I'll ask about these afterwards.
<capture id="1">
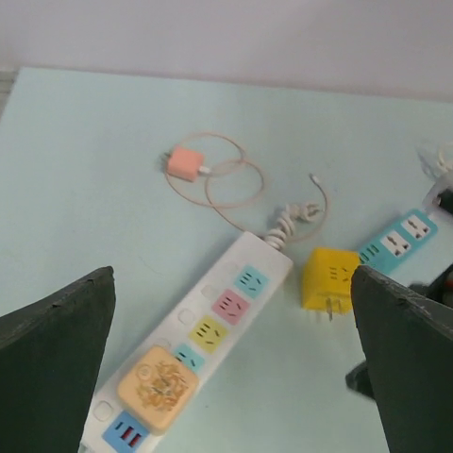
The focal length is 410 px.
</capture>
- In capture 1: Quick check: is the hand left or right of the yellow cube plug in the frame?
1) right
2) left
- 2) left
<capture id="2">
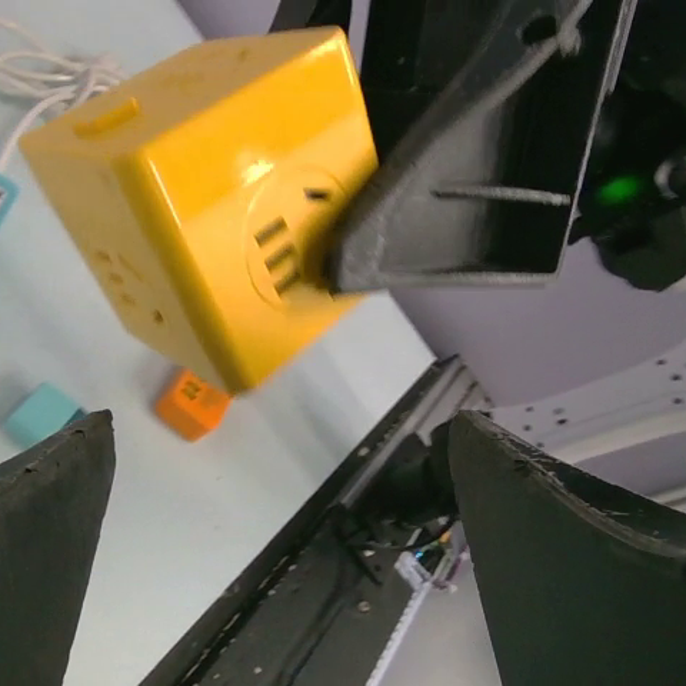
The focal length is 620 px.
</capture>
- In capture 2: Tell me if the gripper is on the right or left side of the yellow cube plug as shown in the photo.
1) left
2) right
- 2) right
